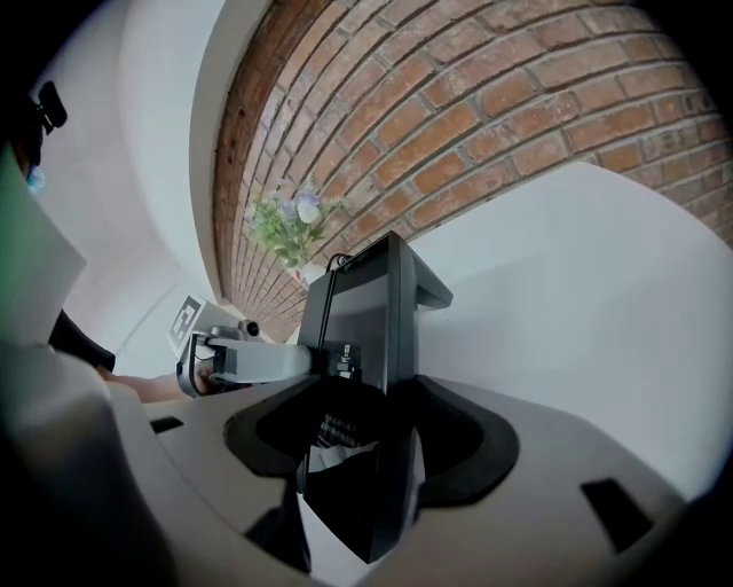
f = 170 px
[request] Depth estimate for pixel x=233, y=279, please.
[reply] ~1.297 meters
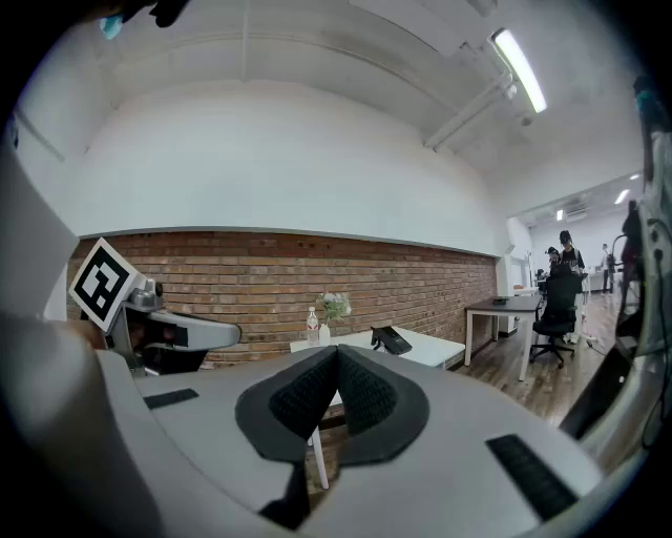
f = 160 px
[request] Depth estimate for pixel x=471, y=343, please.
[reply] ~1.522 meters
